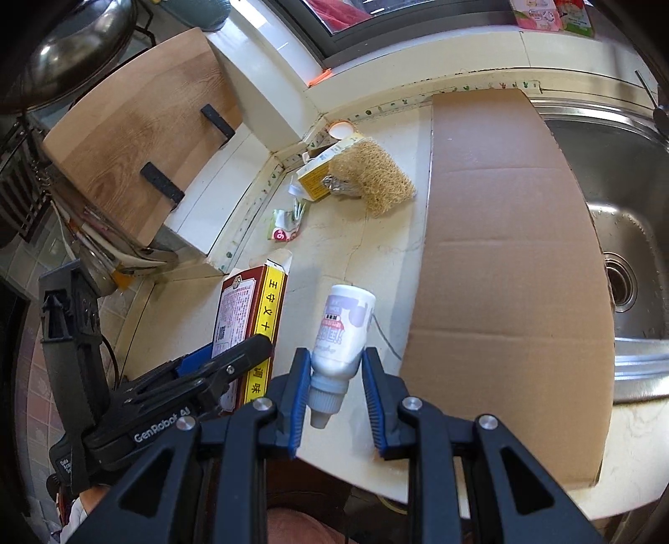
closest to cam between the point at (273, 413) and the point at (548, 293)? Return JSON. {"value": "point at (273, 413)"}
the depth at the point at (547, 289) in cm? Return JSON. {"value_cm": 13.4}
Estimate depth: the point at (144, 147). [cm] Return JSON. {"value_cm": 22.4}
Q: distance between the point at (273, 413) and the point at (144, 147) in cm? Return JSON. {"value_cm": 35.2}
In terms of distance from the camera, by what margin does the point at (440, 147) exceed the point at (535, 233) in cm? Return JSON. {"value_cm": 10.4}
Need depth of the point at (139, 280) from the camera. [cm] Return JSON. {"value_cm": 64.9}
